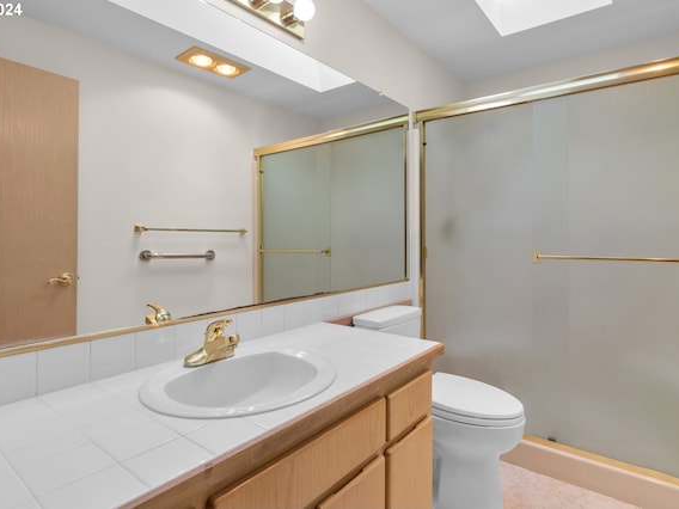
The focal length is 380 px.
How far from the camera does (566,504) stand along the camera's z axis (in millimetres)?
1672

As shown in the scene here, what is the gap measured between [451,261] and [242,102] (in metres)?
1.45

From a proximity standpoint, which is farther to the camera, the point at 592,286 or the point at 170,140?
the point at 592,286

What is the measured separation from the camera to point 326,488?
2.63 ft

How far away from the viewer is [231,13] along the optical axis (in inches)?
51.0

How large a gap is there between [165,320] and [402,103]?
1704 millimetres

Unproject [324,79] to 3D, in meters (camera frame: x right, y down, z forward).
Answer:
(-0.06, -0.77, 1.67)

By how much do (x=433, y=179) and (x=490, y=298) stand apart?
0.76 meters

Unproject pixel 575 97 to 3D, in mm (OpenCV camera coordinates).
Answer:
(1150, -765, 1814)

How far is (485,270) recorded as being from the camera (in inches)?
82.4

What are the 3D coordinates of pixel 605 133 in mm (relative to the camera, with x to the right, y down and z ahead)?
(1265, -576, 1767)

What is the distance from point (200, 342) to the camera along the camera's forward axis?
117 cm

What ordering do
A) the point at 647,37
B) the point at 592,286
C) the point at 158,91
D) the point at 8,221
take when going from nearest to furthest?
1. the point at 8,221
2. the point at 158,91
3. the point at 592,286
4. the point at 647,37

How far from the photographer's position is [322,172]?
5.63 feet

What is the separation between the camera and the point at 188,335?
115cm

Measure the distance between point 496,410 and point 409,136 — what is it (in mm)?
1518

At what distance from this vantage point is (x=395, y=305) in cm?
208

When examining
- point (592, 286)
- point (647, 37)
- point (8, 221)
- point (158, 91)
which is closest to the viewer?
point (8, 221)

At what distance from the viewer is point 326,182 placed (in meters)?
1.75

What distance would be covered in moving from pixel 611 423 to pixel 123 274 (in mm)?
2149

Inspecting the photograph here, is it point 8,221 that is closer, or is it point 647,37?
point 8,221

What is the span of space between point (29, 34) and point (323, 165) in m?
1.06
